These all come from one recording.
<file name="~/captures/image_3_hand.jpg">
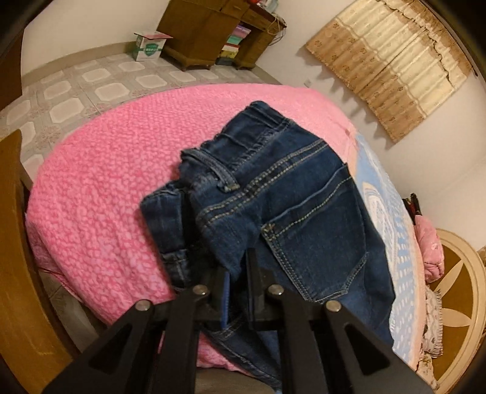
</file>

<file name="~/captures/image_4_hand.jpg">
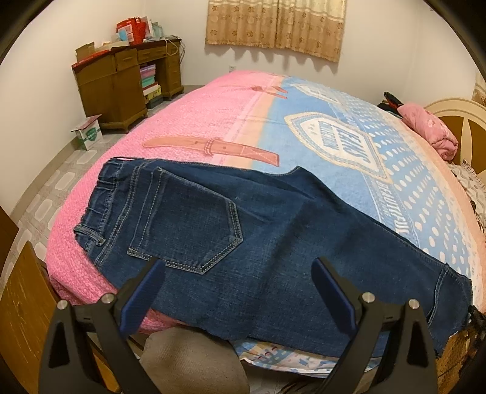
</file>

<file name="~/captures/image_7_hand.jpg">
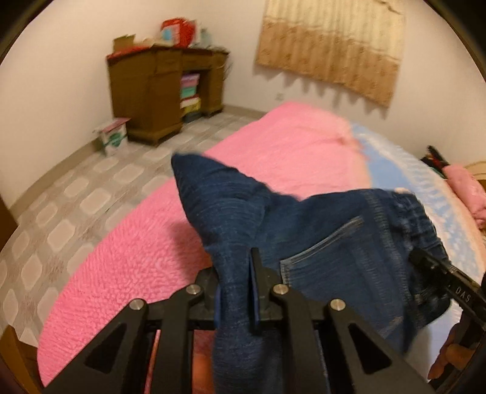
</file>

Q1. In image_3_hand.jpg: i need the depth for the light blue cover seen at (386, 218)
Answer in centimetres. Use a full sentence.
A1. The light blue cover seen at (386, 218) appears at a camera distance of 47.3 centimeters.

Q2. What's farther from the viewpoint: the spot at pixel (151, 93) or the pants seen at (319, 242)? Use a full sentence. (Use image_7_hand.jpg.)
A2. Of the pair the spot at pixel (151, 93) and the pants seen at (319, 242), the one farther out is the spot at pixel (151, 93).

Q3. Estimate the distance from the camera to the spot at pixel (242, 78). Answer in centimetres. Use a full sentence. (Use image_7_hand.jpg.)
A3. From where the picture was taken, the spot at pixel (242, 78) is about 163.9 centimeters away.

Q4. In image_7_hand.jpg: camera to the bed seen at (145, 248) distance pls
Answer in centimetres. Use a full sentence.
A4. Measured from the camera, the bed seen at (145, 248) is 17.3 centimeters away.

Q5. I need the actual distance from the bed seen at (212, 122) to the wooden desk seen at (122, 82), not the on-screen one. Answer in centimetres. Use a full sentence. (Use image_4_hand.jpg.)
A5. The actual distance between the bed seen at (212, 122) and the wooden desk seen at (122, 82) is close to 127.3 centimeters.

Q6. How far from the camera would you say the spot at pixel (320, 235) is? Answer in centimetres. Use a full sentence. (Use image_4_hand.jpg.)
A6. The spot at pixel (320, 235) is at a depth of 22.1 centimeters.

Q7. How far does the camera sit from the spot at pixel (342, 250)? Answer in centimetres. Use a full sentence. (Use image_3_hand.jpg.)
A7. The distance from the camera to the spot at pixel (342, 250) is 15.6 centimeters.

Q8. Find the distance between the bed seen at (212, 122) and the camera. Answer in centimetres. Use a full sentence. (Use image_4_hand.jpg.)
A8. Seen from the camera, the bed seen at (212, 122) lies at a depth of 37.8 centimeters.

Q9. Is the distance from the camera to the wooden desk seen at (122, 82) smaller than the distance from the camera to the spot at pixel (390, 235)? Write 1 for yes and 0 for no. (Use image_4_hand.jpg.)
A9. 0

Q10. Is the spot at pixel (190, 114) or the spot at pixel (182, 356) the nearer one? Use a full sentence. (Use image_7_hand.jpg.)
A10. Of the spot at pixel (190, 114) and the spot at pixel (182, 356), the lower depth value goes to the spot at pixel (182, 356).

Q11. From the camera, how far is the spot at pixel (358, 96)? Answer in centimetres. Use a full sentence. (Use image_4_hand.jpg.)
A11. The range from the camera to the spot at pixel (358, 96) is 148.6 centimeters.

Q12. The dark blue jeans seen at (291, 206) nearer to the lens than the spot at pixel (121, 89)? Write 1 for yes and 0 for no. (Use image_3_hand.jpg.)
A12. 1

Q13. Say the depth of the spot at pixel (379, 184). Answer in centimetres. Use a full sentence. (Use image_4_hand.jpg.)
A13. Looking through the camera, the spot at pixel (379, 184) is about 33.2 centimeters away.

